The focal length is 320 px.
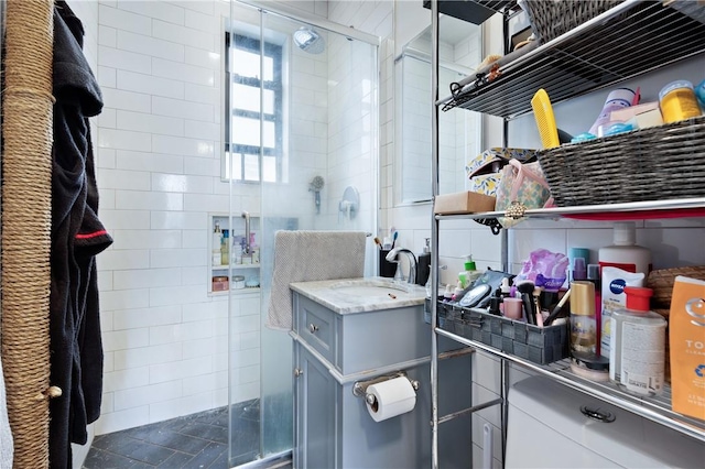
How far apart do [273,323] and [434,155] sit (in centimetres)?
98

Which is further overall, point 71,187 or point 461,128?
point 461,128

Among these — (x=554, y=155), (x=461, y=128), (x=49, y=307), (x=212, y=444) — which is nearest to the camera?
(x=554, y=155)

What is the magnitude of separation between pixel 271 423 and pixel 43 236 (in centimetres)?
134

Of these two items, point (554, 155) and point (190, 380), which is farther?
point (190, 380)

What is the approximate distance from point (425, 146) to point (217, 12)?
1729 mm

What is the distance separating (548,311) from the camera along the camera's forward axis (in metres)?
0.71

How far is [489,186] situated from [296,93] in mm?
1180

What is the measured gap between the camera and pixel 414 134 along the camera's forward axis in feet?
5.25

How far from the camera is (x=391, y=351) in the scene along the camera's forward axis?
1105 millimetres

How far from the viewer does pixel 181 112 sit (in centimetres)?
203

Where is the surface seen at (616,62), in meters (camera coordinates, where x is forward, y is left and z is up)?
(0.71, -0.60, 0.39)

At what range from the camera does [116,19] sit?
1.85 meters

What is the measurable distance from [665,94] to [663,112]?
1.1 inches

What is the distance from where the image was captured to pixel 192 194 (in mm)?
2068

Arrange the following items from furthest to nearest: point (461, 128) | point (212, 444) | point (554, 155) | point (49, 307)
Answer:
point (212, 444) → point (461, 128) → point (49, 307) → point (554, 155)

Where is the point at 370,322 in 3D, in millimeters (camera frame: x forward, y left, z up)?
(1065, -61, -295)

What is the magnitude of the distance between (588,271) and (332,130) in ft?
4.46

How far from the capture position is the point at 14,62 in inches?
26.7

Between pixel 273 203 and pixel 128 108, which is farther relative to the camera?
pixel 128 108

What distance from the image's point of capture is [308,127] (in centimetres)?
164

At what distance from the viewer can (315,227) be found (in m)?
1.64

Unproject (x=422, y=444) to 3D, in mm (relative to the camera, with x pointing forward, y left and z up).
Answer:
(1174, -259, -778)
